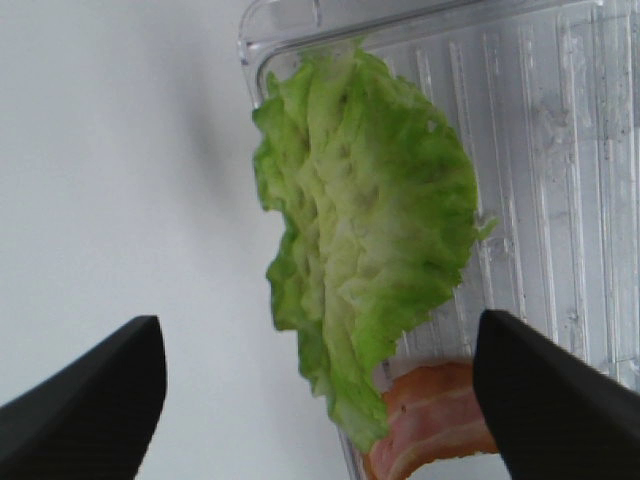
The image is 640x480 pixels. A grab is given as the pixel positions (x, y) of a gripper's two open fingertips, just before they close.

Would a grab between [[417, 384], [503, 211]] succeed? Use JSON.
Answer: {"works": false, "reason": "slips"}

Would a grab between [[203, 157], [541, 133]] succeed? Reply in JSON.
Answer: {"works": true}

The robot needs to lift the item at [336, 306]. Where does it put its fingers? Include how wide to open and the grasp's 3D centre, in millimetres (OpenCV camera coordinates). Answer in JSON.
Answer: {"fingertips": [[270, 368], [408, 339]], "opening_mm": 39, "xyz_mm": [6, 37, 136]}

